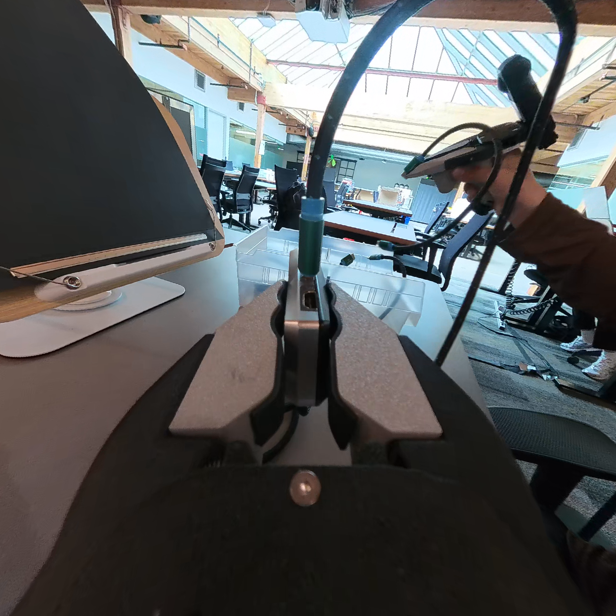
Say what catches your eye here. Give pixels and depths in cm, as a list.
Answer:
- table (83,416): 20.9 cm
- switch (301,346): 9.7 cm
- green-headed HDMI plug (311,246): 11.8 cm

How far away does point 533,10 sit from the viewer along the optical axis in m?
2.79

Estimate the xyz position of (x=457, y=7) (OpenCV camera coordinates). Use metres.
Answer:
(1.719, -3.443, 2.962)

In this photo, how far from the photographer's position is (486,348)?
211.2cm

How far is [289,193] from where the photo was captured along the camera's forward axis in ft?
7.08

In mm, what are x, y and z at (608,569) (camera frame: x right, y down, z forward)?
(312, 271, 268)

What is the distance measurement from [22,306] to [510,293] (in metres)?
4.28

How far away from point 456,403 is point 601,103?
786.2 centimetres

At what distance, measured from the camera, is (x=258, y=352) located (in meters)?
0.09

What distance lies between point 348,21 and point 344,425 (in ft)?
15.07

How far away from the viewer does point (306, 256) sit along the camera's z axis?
0.12m

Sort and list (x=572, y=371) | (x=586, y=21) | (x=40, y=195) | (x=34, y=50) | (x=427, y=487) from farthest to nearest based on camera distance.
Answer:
1. (x=586, y=21)
2. (x=572, y=371)
3. (x=34, y=50)
4. (x=40, y=195)
5. (x=427, y=487)

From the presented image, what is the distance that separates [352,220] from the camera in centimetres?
210.1

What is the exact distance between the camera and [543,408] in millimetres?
1551

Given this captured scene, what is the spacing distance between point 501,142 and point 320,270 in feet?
1.36

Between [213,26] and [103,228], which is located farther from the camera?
[213,26]

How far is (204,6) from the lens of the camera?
365.8 cm

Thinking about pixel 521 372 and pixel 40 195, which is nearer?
pixel 40 195
